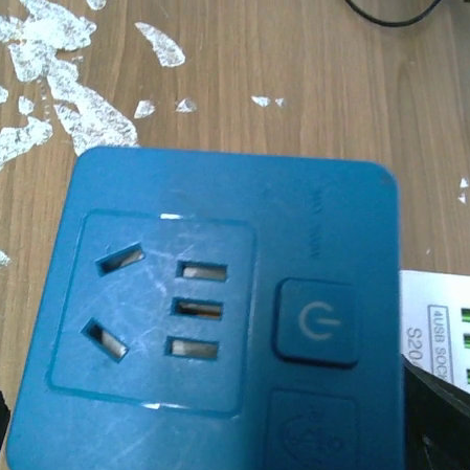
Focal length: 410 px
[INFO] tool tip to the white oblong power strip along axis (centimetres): 5.0
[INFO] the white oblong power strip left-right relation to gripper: right
